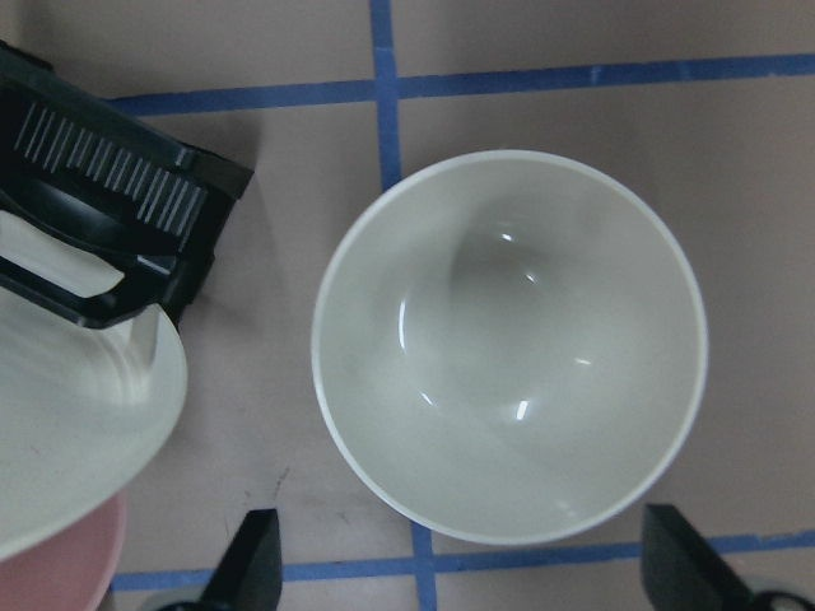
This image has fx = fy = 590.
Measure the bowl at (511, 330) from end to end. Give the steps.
True span: about 15.3 cm
Edge pixels: (311, 347), (707, 347)
Apparent span = 707 - 311 = 396 px
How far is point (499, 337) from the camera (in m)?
0.297
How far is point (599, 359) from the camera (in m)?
0.283
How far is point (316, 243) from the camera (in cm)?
28.8
